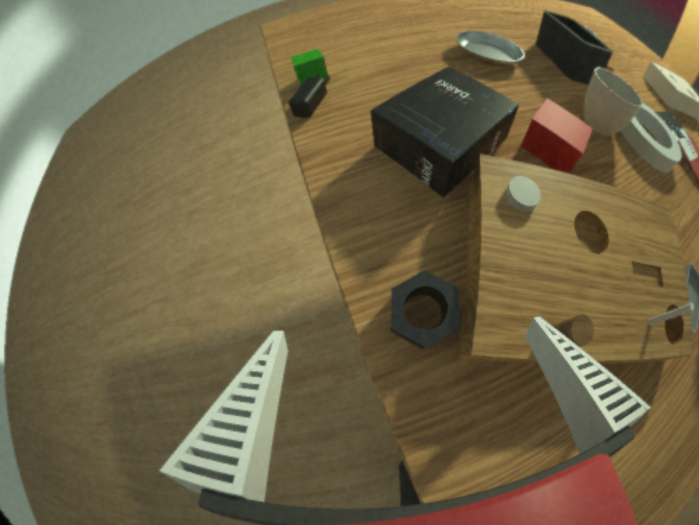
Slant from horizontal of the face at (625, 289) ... 0°
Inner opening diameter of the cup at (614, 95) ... 0.06 m
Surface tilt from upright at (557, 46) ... 0°
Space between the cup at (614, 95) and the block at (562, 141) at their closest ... 0.05 m
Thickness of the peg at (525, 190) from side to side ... 0.02 m
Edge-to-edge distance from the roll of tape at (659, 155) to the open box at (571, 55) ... 0.05 m
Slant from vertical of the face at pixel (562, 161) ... 0°
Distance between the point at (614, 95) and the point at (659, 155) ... 0.11 m
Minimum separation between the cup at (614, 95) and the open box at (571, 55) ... 0.06 m
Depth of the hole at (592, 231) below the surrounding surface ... 0.01 m
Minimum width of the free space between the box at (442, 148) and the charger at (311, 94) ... 0.08 m
